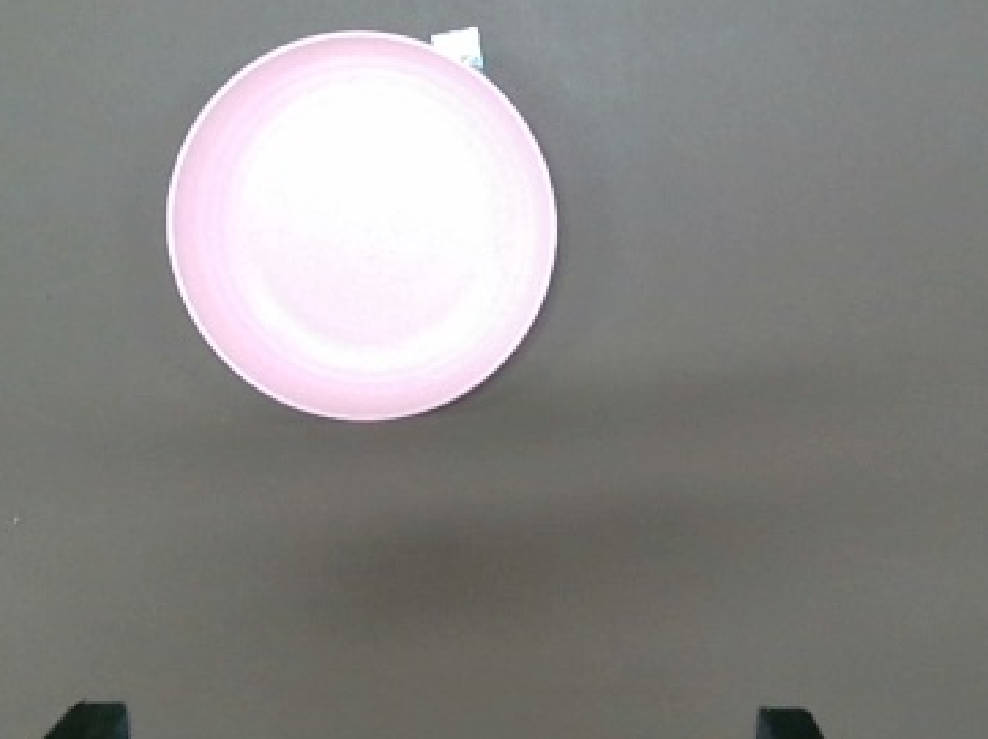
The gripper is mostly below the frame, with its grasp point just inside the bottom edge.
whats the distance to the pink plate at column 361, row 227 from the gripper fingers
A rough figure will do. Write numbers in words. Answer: four hundred thirteen millimetres
